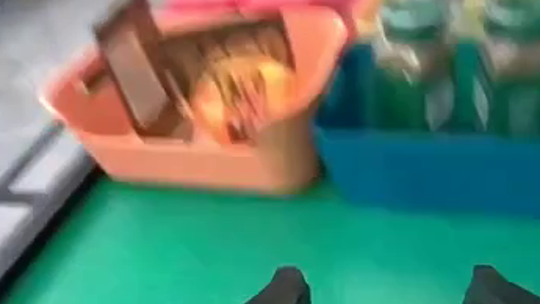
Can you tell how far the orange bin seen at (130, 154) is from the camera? 0.400 m.
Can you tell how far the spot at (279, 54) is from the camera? 0.349 m.
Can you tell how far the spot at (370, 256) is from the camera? 0.322 m.
